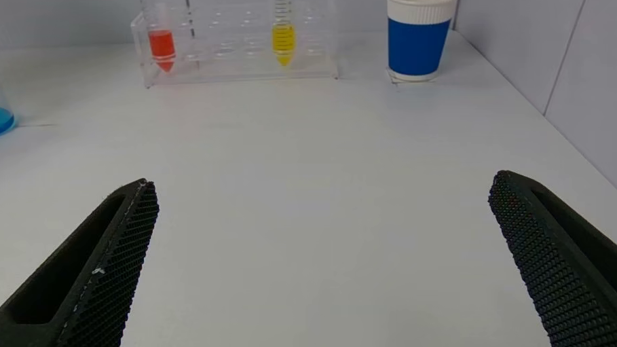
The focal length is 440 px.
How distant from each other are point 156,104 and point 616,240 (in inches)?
17.61

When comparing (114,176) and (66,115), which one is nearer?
(114,176)

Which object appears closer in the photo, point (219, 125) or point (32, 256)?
point (32, 256)

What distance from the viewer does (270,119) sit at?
0.466 metres

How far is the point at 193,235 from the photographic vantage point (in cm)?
31.7

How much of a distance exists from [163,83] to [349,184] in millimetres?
302

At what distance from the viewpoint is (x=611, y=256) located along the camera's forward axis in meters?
0.089

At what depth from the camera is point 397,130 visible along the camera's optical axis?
1.442 ft

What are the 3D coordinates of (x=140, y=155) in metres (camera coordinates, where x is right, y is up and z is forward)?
(-0.158, 0.017, 0.411)

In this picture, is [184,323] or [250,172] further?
[250,172]

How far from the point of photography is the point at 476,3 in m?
0.619

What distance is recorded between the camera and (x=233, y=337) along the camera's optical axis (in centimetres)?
24.6

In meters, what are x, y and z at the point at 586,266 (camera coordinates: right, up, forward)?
(0.054, -0.018, 0.087)

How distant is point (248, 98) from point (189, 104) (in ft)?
0.215

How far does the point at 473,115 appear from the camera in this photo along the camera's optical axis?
46.3 cm

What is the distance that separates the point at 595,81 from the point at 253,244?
314 mm

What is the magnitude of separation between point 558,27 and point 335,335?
36.8 centimetres

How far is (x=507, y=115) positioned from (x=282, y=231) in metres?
0.282

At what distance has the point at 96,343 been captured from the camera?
81 mm

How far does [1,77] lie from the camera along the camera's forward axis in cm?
58.2

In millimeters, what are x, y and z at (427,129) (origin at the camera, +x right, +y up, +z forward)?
(115, 42, 441)

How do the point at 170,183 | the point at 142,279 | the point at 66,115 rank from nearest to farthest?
the point at 142,279 → the point at 170,183 → the point at 66,115

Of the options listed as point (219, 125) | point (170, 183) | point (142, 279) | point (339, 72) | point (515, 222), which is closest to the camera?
point (515, 222)
